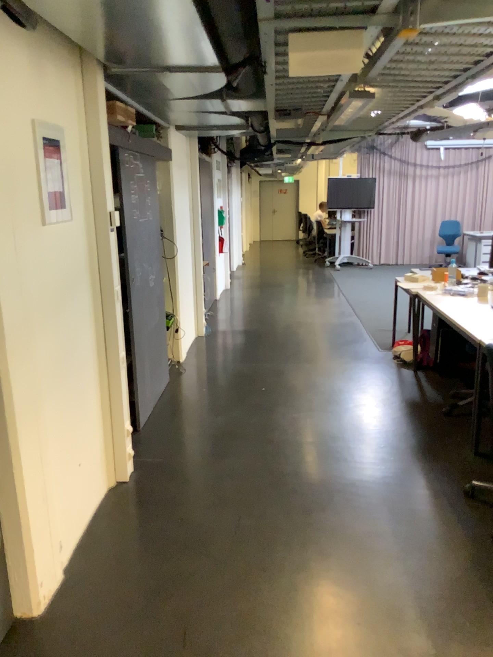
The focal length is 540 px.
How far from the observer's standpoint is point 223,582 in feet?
7.45

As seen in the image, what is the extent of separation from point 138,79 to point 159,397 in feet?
7.63

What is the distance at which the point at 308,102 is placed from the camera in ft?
10.6

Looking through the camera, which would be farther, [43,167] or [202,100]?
[202,100]

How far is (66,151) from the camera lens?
7.91 feet

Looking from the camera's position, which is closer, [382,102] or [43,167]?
[43,167]

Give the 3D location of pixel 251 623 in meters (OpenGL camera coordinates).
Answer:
(0.02, -1.15, -2.06)

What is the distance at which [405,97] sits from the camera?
128 inches

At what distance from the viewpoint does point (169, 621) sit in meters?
2.07

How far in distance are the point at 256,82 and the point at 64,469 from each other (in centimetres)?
221

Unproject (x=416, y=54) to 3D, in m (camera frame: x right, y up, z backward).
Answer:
(0.71, 1.11, -2.26)

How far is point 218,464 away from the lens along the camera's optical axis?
3.28 metres

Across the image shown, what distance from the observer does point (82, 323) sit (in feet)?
8.61

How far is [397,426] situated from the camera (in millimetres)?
3736

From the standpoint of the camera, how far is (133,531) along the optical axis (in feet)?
8.66

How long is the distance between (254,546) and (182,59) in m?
2.29

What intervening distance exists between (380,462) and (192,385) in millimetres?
1891

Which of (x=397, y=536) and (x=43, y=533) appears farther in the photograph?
(x=397, y=536)

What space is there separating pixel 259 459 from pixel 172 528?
2.72ft

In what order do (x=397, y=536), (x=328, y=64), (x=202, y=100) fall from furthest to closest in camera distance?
(x=202, y=100)
(x=397, y=536)
(x=328, y=64)

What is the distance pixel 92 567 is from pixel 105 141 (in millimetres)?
2033

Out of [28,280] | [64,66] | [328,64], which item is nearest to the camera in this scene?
[328,64]

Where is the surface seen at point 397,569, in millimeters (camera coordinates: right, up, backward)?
(657, -1070, -2334)
